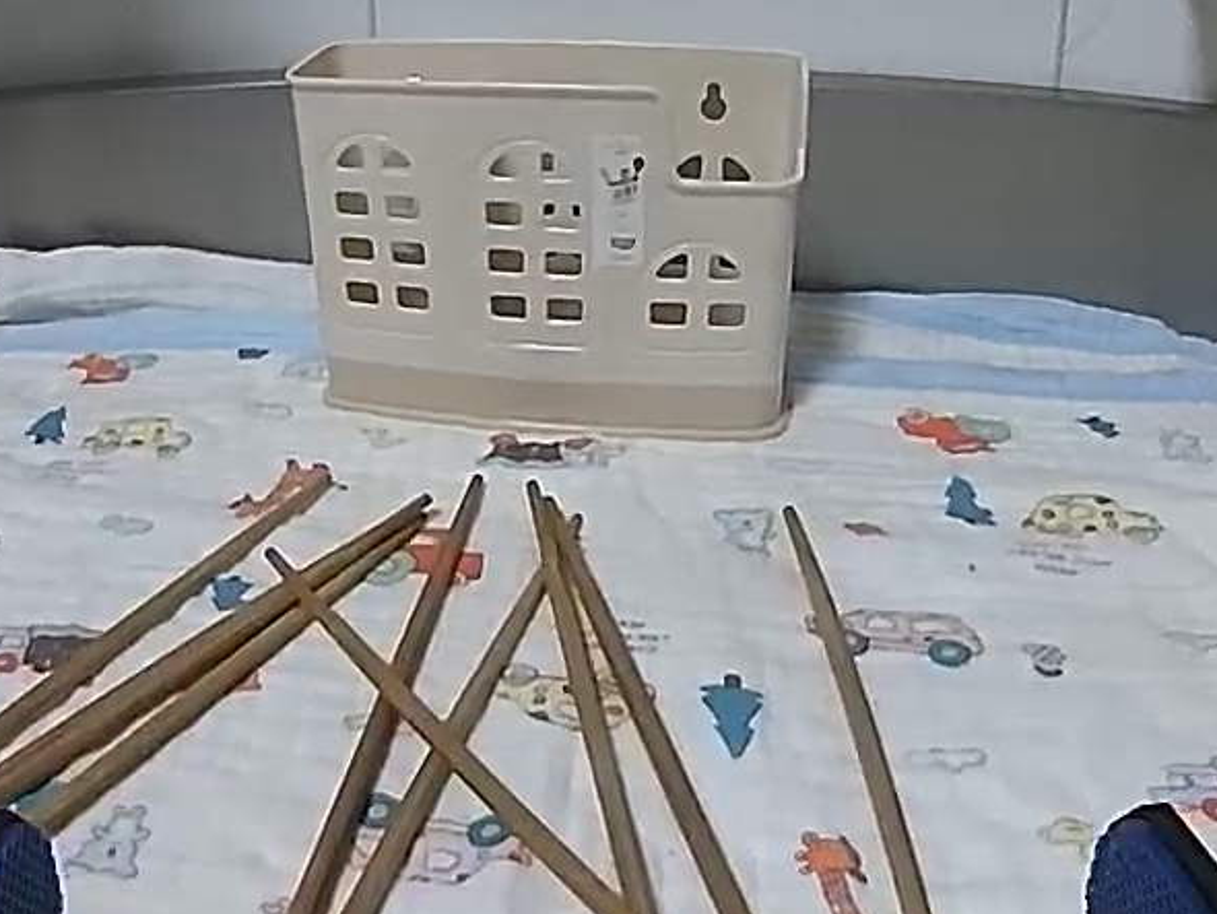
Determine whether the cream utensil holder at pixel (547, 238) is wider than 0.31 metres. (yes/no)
No
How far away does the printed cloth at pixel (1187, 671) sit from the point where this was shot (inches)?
14.7 inches
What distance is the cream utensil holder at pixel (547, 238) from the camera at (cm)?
47.2 centimetres
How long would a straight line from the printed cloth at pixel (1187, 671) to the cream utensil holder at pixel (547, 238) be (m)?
0.276 metres
